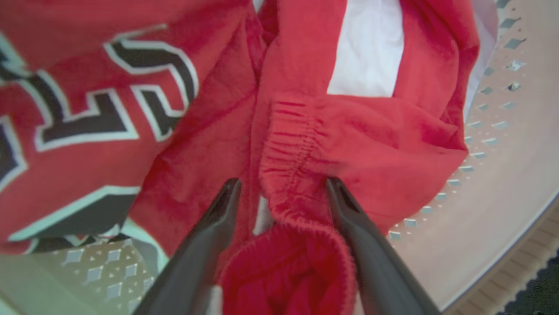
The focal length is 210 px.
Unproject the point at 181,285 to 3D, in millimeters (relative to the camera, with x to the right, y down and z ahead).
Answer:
(-28, 33, 59)

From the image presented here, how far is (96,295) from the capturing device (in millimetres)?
101

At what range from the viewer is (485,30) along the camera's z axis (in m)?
0.127

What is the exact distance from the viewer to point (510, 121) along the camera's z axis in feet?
0.384

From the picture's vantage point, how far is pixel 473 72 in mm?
136

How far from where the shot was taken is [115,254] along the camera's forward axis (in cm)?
12.3

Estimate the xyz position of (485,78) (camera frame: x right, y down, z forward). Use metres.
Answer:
(0.135, -0.058, 0.134)

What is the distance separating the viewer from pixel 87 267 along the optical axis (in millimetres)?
106

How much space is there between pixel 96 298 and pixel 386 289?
5.16 inches

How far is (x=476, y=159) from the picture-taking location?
0.128 meters

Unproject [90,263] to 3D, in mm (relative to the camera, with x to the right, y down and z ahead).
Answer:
(-101, 51, 109)

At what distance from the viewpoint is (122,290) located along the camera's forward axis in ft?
0.370

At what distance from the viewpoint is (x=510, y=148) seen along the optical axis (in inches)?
4.44
